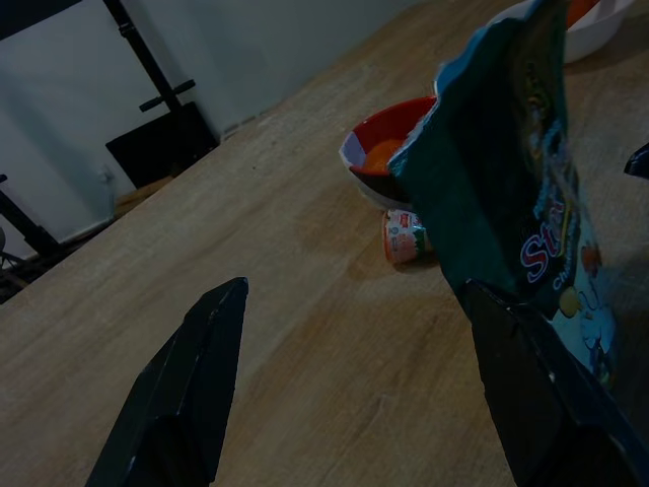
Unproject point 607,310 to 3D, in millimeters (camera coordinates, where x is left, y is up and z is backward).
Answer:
(-124, -30, -175)

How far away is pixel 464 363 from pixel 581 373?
0.596 feet

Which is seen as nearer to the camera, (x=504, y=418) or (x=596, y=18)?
(x=504, y=418)

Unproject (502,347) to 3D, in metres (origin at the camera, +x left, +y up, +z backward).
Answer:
(-0.038, -0.022, -0.086)

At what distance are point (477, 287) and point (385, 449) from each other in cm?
15.5

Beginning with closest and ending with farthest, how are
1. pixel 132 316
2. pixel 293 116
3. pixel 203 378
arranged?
pixel 203 378
pixel 132 316
pixel 293 116

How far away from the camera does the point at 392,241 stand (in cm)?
30.2

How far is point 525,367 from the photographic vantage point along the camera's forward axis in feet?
0.249

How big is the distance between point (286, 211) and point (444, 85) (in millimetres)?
348

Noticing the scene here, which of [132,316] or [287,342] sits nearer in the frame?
[287,342]

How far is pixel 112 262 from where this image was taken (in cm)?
50.0

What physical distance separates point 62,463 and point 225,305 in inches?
11.71

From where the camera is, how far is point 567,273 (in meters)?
0.151

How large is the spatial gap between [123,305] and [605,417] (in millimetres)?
437

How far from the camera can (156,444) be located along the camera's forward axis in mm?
63

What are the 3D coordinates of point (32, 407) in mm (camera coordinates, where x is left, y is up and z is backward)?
(251, -143, -347)

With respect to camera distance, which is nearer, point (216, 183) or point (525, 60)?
point (525, 60)

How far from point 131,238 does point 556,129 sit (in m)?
0.508

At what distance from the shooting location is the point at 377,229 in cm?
36.3

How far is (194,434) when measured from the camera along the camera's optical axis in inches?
2.72

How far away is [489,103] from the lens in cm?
11.5

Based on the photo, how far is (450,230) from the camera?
4.36 inches

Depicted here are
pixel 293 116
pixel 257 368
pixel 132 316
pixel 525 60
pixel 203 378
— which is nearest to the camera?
pixel 203 378
